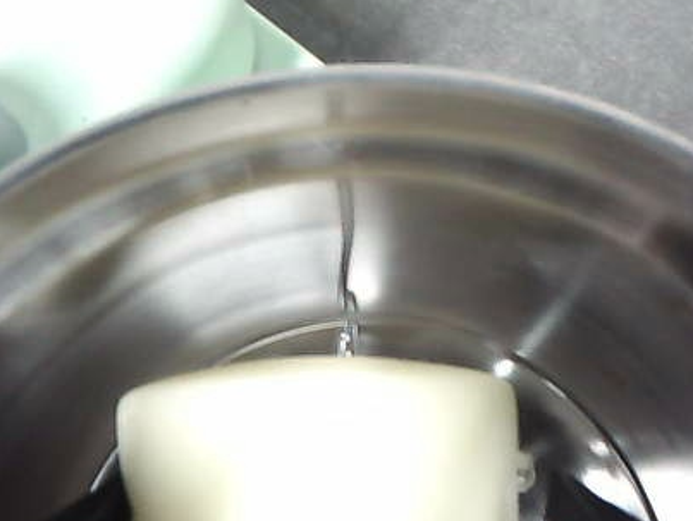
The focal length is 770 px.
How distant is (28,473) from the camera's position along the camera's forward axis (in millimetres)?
115

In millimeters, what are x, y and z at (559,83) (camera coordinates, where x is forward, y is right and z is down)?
(255, 68, -57)

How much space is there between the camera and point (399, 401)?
0.319 ft

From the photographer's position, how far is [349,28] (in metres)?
0.257

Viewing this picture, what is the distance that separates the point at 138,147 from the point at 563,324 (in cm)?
6.6

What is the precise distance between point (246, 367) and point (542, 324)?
0.155 feet

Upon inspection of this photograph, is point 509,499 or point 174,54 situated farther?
point 174,54

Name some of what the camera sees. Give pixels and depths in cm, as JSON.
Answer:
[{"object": "plain bun", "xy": [318, 489], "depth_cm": 9.3}, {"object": "pot", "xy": [465, 196], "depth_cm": 10.5}]

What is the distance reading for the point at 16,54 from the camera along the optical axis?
0.151 meters

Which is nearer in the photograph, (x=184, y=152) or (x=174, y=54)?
(x=184, y=152)

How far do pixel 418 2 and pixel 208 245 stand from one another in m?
0.174

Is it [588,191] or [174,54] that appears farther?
[174,54]

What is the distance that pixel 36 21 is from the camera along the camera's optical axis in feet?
0.503

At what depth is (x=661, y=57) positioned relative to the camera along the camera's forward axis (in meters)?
0.258

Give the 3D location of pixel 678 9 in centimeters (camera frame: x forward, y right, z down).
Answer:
(26.3, 10.9, -8.2)

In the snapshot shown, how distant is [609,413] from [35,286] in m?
0.086

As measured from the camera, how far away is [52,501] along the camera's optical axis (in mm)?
119

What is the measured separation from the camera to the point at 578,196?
0.099 m
